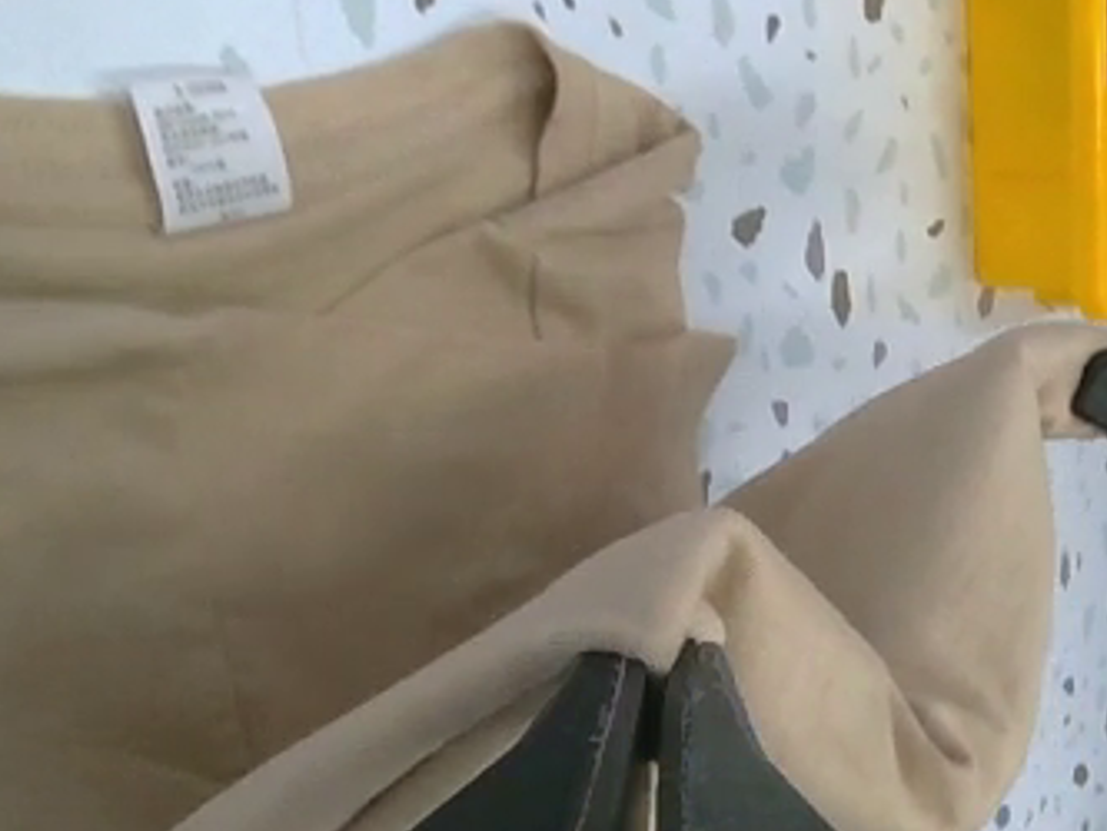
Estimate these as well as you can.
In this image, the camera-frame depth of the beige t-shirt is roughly 259 millimetres.
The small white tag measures 29 millimetres across.
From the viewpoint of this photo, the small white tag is 275 millimetres away.
